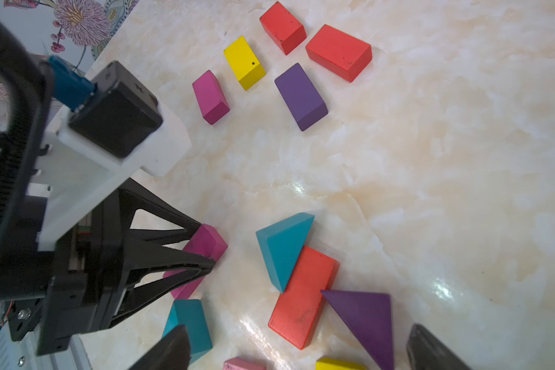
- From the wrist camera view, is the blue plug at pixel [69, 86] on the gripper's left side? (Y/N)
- Y.
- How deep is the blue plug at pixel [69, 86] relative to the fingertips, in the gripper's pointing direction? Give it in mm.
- 39 mm.
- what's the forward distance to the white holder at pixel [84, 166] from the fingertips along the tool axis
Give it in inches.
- 1.9 in.
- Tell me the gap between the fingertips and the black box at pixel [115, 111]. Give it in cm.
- 11.5 cm.
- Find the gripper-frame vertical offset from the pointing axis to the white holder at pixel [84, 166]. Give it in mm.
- Up: 52 mm.
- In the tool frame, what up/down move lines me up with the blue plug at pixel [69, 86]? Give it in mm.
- Up: 85 mm.
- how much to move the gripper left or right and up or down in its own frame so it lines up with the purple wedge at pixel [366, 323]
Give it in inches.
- Right: 1.5 in and down: 1.1 in.
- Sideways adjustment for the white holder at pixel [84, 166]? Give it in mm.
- Left: 103 mm.
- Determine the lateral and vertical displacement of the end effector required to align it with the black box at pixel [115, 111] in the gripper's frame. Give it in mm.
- Left: 76 mm and up: 76 mm.
